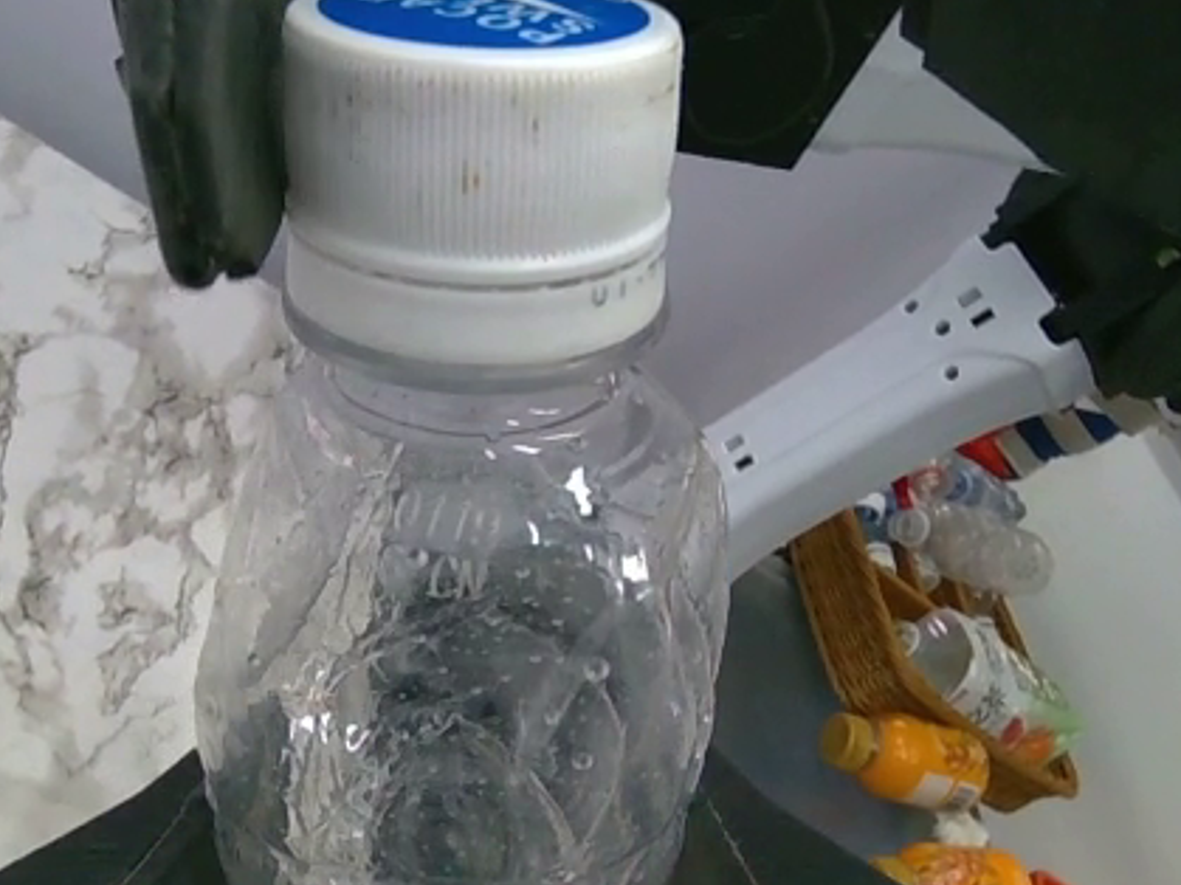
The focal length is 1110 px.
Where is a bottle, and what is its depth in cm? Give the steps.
Pixel: (906, 759)
Edges: (893, 797), (915, 719)
Span in the image = sqrt((915 - 893)**2 + (797 - 719)**2) = 81 px
Actual span ~ 6.0 cm
Distance = focal length * actual span / span in the image = 1110 * 6.0 / 81 = 82.2 cm
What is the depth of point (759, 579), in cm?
90.2
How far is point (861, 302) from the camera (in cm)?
76.9
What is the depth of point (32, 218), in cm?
58.0
